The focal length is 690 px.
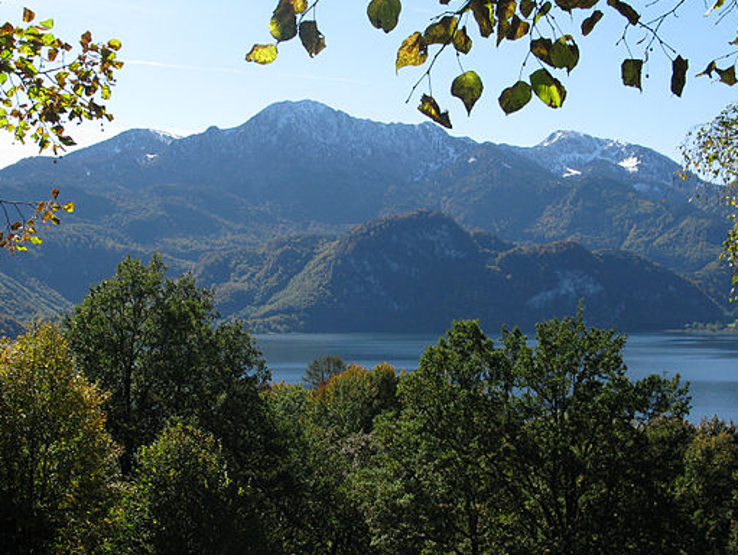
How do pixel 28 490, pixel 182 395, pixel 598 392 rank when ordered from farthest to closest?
pixel 182 395, pixel 598 392, pixel 28 490

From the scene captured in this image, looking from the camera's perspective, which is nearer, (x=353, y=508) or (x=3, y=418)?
(x=3, y=418)

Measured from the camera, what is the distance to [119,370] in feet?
84.6

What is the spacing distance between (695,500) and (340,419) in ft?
98.1

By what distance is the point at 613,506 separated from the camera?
2139 centimetres

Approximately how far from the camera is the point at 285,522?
83.9 feet

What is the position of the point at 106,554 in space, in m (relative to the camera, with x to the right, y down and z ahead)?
(-7.24, 7.61, 18.28)

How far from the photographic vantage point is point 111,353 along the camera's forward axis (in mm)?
25531

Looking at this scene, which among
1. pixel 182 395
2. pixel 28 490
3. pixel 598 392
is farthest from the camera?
pixel 182 395

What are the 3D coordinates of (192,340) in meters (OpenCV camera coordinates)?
(-6.93, 2.48, 26.51)

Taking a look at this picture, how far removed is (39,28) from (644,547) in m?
21.7

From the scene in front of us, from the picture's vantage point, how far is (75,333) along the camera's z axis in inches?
1006

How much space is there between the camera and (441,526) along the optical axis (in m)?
23.3

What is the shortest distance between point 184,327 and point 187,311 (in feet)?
2.18

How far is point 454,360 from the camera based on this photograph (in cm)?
2359

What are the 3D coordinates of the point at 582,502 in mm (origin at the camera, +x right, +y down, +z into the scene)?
(6812, 7208, 22028)

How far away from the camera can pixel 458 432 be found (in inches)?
882

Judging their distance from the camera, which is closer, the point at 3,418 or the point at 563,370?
the point at 3,418

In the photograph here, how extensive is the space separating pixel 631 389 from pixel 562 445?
275 cm

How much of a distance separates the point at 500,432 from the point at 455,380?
2488 millimetres

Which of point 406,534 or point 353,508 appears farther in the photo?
point 353,508

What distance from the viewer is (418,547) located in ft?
78.2

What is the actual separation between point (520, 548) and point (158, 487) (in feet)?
37.0
